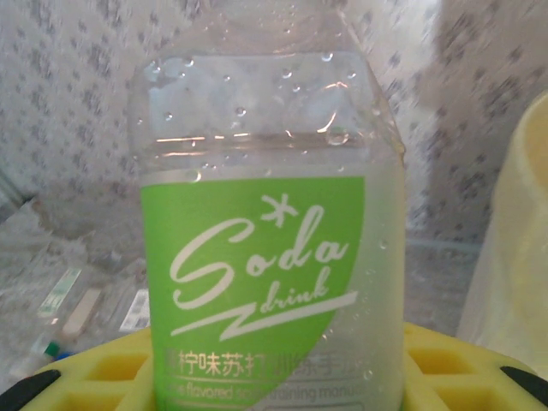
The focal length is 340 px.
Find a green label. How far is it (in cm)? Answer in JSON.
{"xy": [252, 257], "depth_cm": 5.0}
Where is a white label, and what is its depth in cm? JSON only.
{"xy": [52, 303], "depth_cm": 47.2}
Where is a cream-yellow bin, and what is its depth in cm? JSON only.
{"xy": [505, 314], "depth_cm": 19.6}
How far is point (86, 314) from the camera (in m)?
0.521
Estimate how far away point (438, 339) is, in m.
0.073
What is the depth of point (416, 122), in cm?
41.5
